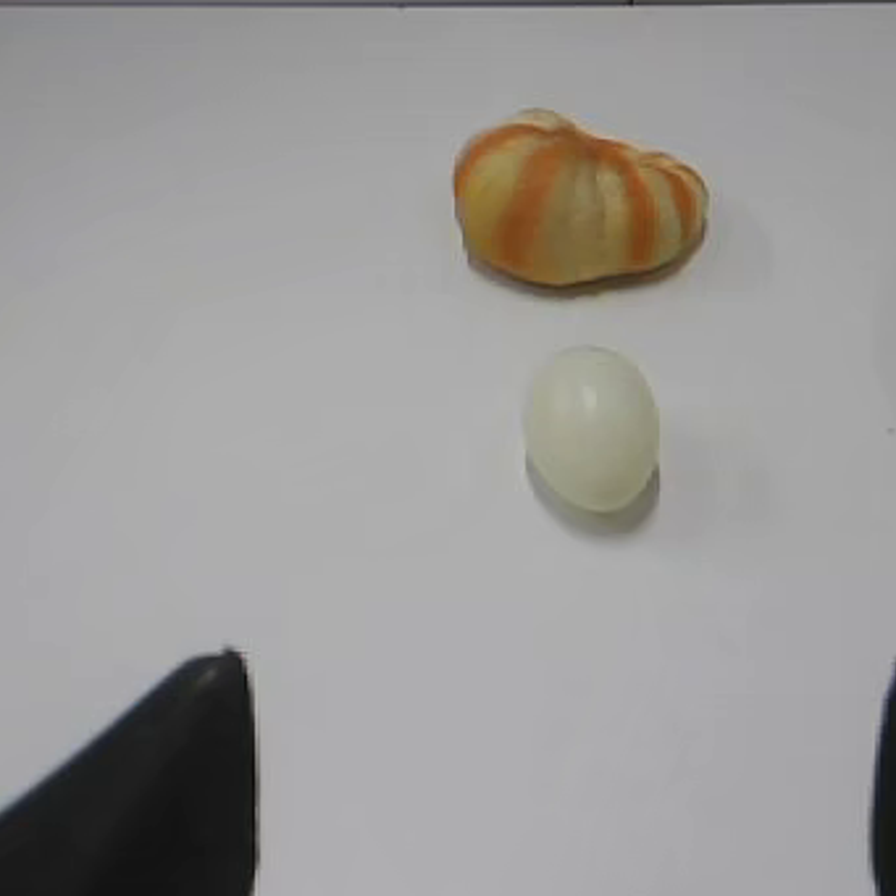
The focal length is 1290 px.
Q1. Would the egg go between two walls 2.2 cm apart? Reply YES or NO.
A1. NO.

Q2. Estimate how far from the lens the egg is. Roughly is fine. Reply in plain English.
A2. Approximately 43 cm.

